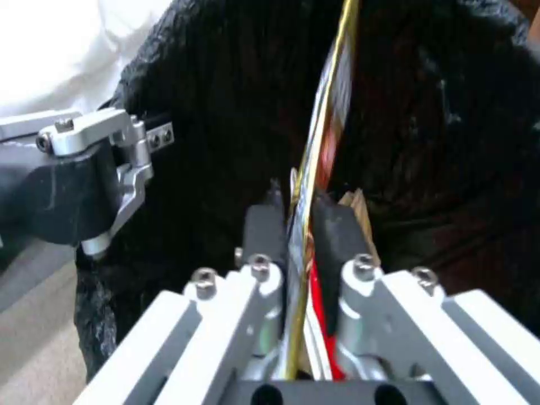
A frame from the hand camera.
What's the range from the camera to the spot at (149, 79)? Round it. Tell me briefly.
Roughly 17 cm.
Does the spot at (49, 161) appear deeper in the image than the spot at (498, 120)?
No.
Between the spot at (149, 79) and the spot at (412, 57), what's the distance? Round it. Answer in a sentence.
I get 19 cm.
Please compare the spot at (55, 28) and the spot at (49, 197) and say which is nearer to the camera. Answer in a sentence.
The closer one is the spot at (49, 197).
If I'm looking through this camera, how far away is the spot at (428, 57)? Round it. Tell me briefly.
20 cm or so.
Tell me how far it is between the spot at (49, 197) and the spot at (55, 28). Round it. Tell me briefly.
Roughly 37 cm in a straight line.
